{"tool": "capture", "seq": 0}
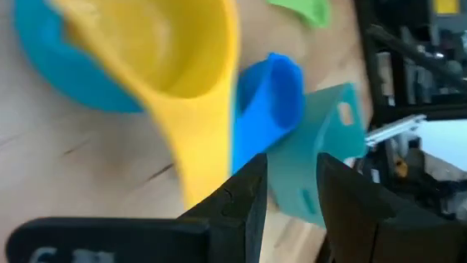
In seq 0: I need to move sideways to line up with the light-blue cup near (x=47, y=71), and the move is 10.1 centimetres to the left.
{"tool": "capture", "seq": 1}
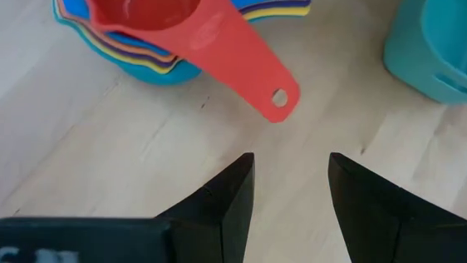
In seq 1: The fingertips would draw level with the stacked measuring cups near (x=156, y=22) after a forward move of 6.5 centimetres.
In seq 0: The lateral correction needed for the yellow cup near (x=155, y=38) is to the left.
